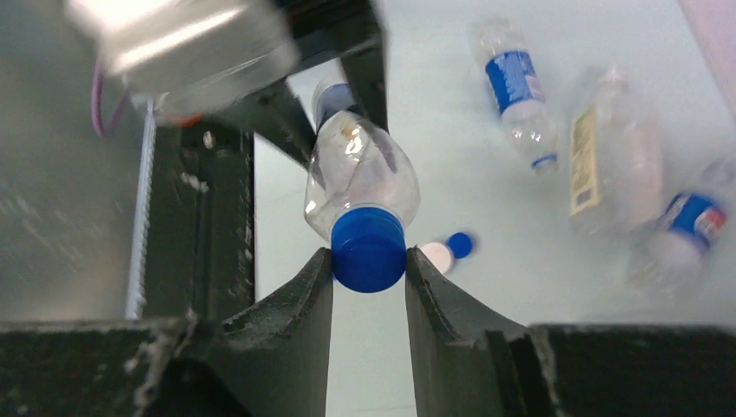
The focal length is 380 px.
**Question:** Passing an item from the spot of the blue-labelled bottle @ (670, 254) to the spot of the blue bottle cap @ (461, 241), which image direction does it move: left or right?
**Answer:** left

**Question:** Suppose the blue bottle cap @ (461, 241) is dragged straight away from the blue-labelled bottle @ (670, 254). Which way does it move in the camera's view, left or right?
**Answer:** left

